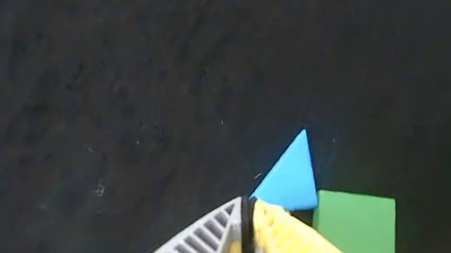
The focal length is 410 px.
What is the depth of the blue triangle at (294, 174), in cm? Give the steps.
True span ≈ 2.2 cm
Opposite edges: (277, 161), (317, 193)
Apparent span = √((317 - 277)² + (193 - 161)²) = 51 px
Depth = focal length · true span / apparent span = 410 · 2.2 / 51 = 17.7 cm
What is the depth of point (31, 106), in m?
0.169
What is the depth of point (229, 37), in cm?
19.5
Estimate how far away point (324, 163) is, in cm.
18.8
